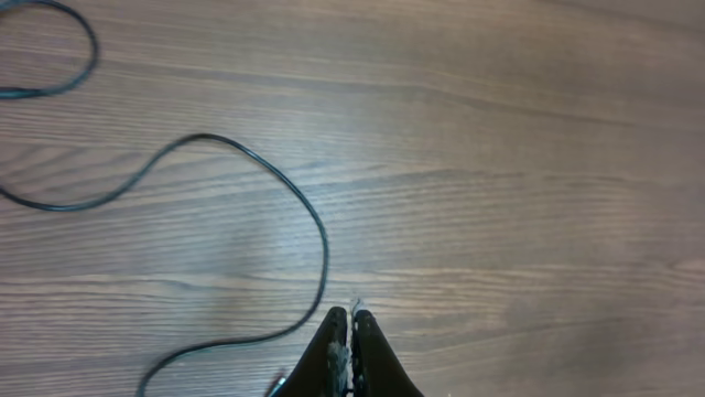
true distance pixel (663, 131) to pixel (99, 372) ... 0.777 metres.
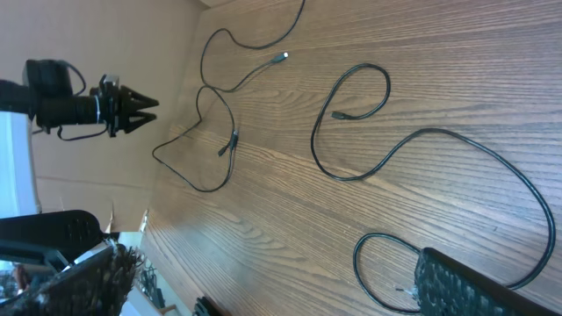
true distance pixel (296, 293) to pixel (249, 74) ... 0.483 metres.
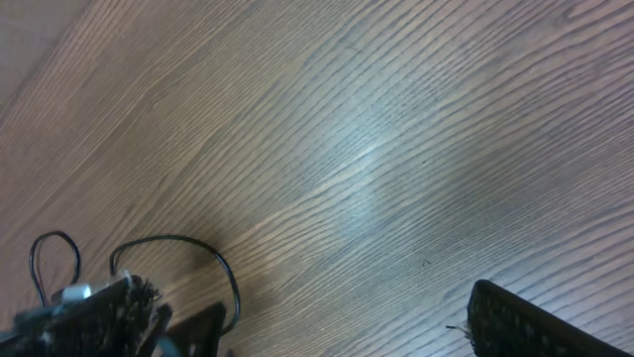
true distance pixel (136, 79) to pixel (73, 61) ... 0.113 metres.
